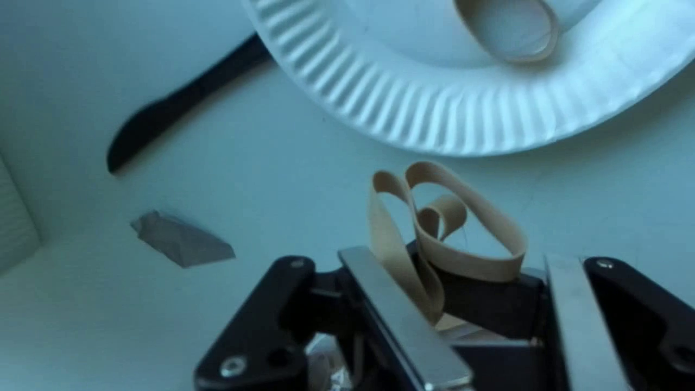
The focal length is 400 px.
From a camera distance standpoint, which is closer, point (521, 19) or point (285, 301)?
point (285, 301)

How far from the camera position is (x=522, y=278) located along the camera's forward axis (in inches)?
4.75

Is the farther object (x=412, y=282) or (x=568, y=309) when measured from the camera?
(x=412, y=282)

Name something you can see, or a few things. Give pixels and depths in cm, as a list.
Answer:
- plate [435, 117]: 20.0 cm

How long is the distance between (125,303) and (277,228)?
0.543 feet

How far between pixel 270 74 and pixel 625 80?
172mm

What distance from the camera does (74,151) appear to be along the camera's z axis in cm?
27.2

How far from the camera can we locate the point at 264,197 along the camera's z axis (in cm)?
25.8

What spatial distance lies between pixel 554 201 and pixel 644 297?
0.410 ft

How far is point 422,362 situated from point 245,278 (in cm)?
23.1

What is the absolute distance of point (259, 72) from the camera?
0.22 m

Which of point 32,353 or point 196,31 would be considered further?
point 32,353

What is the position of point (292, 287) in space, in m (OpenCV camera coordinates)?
(-0.015, 0.024, 0.108)

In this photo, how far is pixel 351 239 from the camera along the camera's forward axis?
256mm

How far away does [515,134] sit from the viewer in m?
0.19

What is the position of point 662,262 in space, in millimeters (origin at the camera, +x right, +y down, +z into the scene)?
(170, 35, 216)

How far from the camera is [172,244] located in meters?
0.29

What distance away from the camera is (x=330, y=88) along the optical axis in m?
0.20
